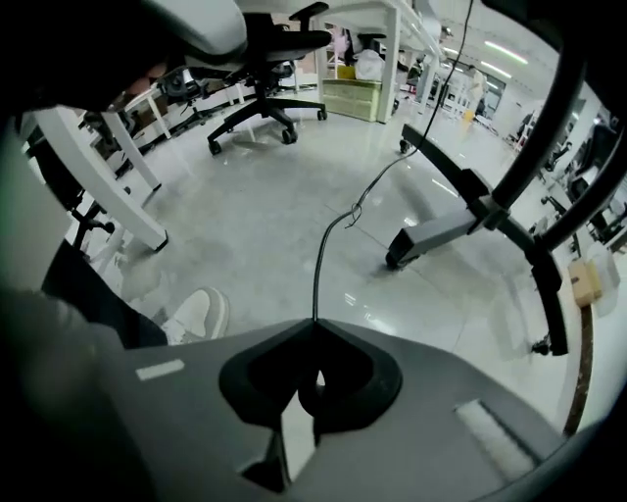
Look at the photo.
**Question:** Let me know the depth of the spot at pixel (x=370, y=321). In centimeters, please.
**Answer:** 21.4 centimeters.

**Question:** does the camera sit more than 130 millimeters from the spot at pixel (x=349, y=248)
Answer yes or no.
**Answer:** Yes.

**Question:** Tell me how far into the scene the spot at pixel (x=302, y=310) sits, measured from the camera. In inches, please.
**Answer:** 8.9 inches.

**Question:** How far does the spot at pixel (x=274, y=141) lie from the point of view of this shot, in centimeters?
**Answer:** 54.2 centimeters.

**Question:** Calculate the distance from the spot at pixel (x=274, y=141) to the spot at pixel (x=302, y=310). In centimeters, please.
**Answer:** 66.4 centimeters.

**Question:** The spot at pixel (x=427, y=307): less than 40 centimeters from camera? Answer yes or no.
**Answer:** Yes.

